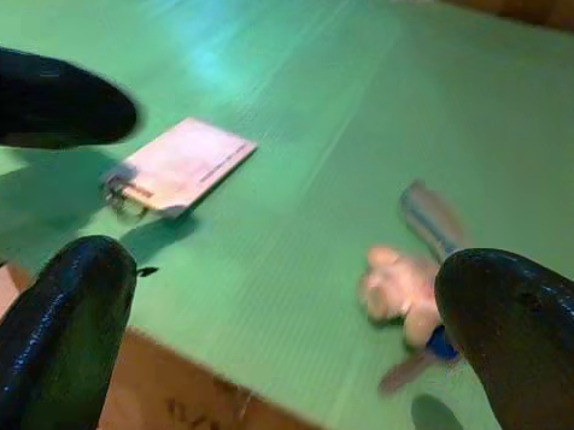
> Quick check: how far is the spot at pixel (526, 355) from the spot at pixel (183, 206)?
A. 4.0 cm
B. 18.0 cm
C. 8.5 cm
B.
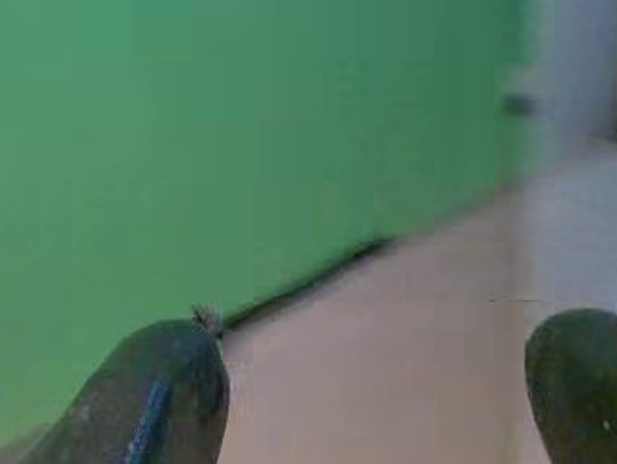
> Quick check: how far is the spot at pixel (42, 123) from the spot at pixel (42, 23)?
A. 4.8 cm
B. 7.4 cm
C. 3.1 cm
A.
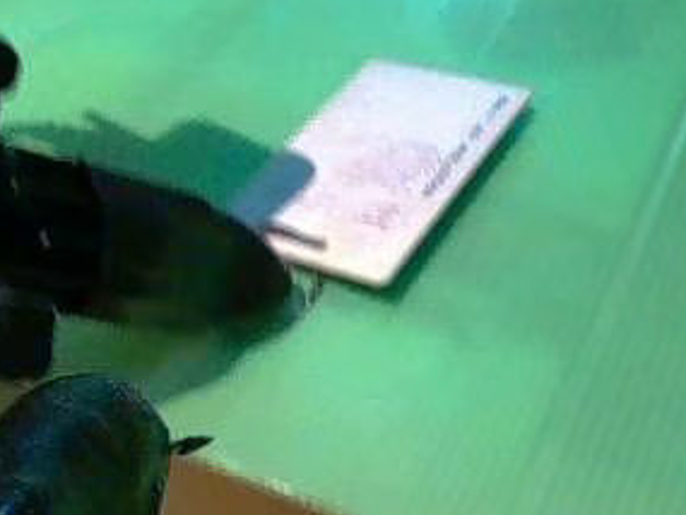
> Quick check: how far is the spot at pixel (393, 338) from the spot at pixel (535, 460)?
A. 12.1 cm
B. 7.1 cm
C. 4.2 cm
C.
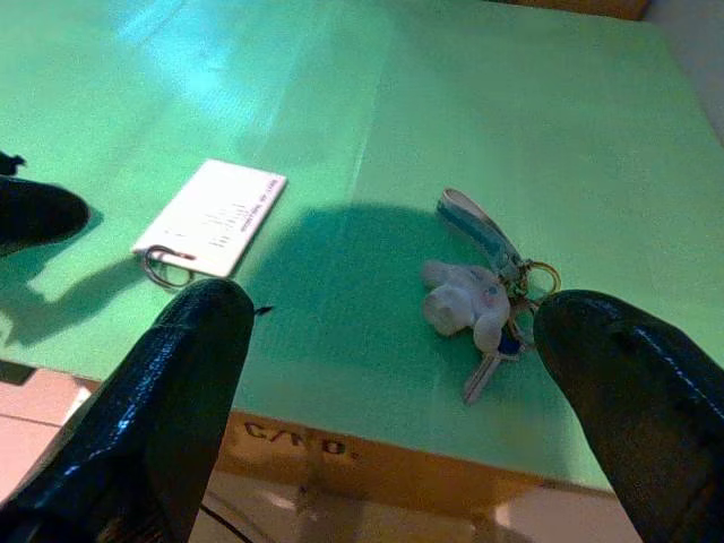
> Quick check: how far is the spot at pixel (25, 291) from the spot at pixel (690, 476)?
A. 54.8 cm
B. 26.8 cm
B.
